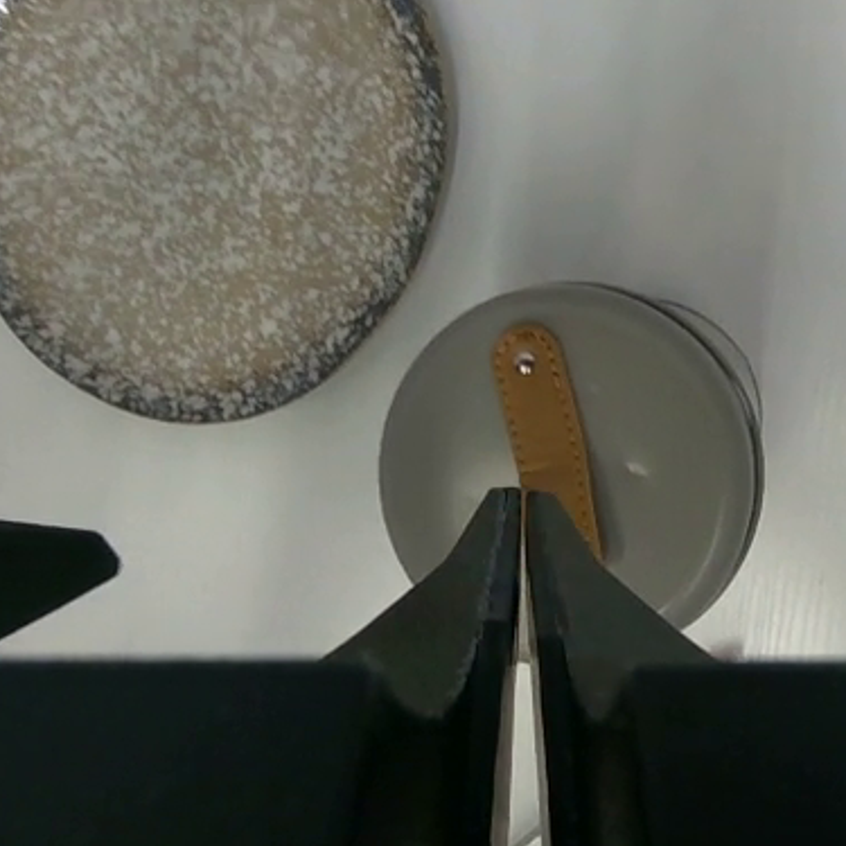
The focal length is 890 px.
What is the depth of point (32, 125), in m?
0.46
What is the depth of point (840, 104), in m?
0.36
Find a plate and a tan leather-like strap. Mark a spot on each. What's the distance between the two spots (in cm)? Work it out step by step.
Plate: at (197, 102), depth ≈ 42.9 cm
Tan leather-like strap: at (529, 366), depth ≈ 23.3 cm
Offset across the image ≈ 21.1 cm
Depth offset = 42.9 − 23.3 = 19.6 cm
Distance = √(offset across the image² + depth offset²) = √(21.1² + 19.6²) = 28.8 cm
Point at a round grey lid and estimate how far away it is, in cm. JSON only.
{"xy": [668, 423], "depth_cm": 22.7}
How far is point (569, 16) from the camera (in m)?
0.39
